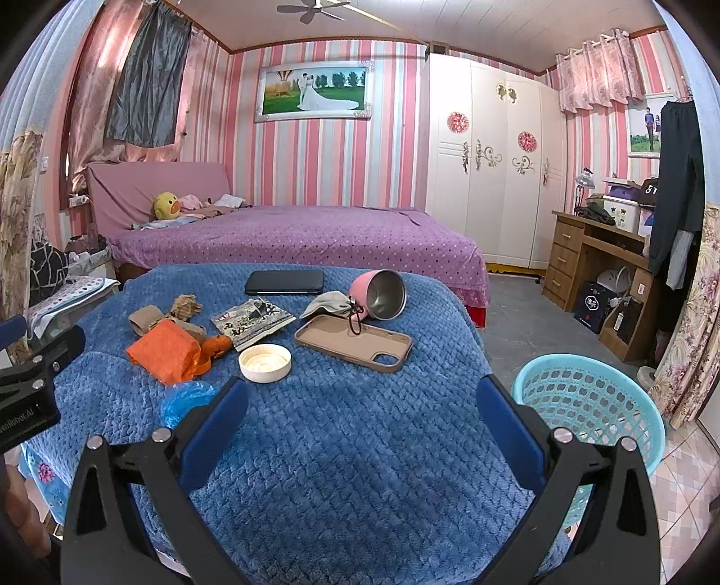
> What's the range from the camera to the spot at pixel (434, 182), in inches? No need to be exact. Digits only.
90
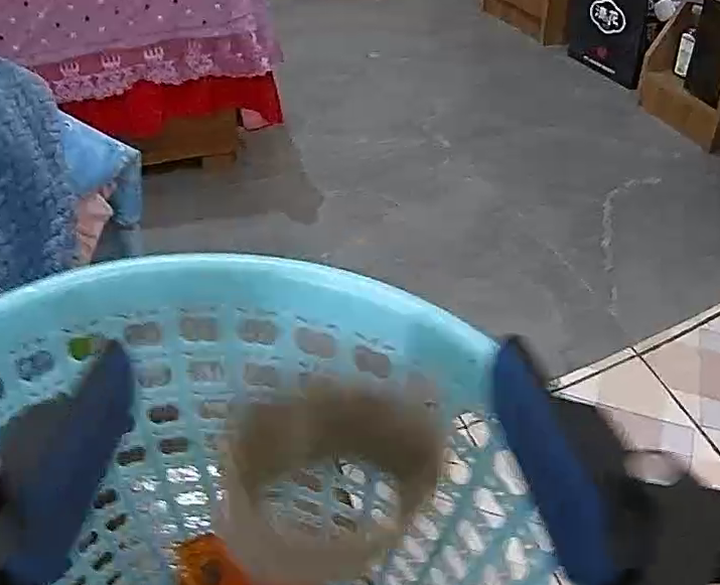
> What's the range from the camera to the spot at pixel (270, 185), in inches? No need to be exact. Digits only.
46
